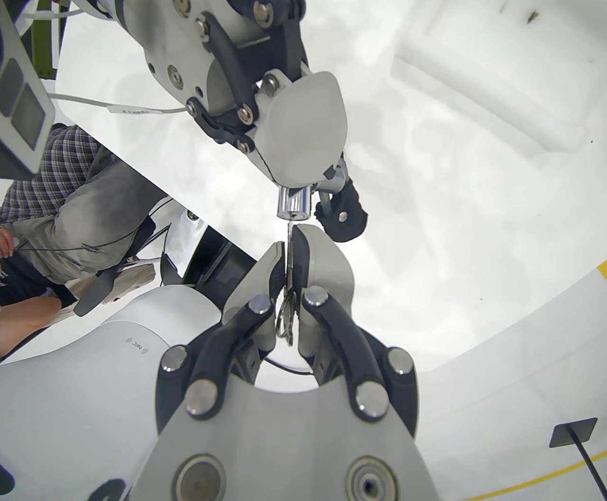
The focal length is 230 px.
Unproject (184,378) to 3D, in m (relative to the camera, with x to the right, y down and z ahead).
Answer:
(-0.033, 0.041, 0.065)

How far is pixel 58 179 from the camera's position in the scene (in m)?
0.578

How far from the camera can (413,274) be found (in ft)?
1.316

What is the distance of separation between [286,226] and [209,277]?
2.009 feet

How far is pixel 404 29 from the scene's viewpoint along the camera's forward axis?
272 mm

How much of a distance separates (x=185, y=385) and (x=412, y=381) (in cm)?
6.6

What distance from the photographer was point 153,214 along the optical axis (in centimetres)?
75.8

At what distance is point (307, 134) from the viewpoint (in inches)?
4.19

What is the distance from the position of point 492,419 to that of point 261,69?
2.188 meters

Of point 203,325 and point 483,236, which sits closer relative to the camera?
point 483,236

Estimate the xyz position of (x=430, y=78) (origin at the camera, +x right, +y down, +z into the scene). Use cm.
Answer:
(18.0, -21.5, 28.7)

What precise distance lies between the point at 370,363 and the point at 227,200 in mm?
413

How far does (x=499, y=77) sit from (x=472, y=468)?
2702mm

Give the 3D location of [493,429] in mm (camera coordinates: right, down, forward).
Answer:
(1346, 1287, 1361)

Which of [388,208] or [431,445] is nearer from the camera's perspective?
[388,208]

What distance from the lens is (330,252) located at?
103mm

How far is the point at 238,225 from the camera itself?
44.8 centimetres

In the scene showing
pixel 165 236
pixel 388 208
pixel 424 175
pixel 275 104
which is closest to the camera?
pixel 275 104

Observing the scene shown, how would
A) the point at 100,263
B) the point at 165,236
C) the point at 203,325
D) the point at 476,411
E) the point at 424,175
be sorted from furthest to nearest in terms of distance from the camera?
the point at 476,411 > the point at 165,236 > the point at 100,263 > the point at 203,325 > the point at 424,175

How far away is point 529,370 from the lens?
1.128m

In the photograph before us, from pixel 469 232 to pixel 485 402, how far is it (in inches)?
65.14

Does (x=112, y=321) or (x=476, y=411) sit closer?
(x=112, y=321)

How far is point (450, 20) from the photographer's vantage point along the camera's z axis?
0.246 m
